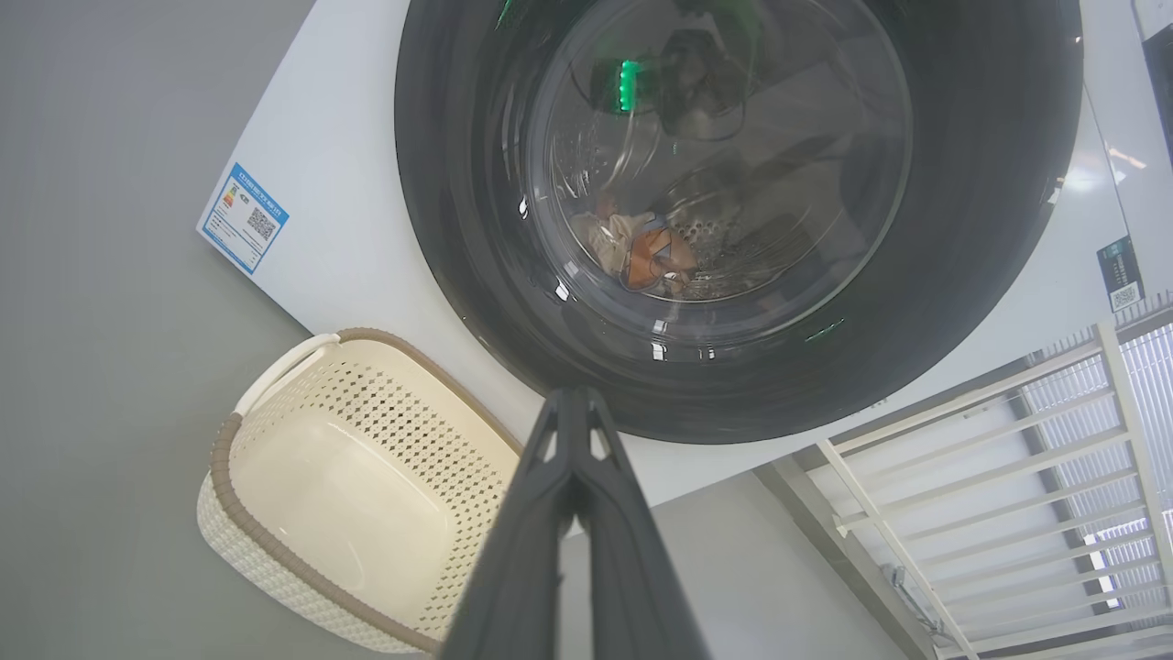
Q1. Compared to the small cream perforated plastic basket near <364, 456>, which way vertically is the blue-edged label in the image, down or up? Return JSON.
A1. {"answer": "up"}

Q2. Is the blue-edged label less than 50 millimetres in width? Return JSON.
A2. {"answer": false}

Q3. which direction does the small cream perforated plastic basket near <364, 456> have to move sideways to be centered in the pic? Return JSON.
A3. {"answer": "right"}

